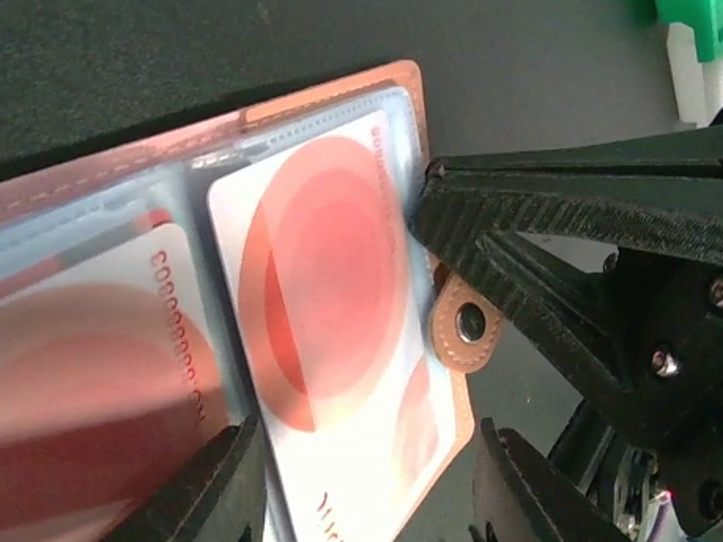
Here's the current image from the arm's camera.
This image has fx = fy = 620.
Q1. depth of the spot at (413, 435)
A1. The depth is 14.2 centimeters.

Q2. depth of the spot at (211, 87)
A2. The depth is 9.6 centimeters.

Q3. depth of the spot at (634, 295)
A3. The depth is 15.2 centimeters.

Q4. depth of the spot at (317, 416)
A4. The depth is 11.2 centimeters.

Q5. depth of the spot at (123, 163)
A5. The depth is 8.4 centimeters.

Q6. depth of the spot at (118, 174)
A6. The depth is 8.4 centimeters.

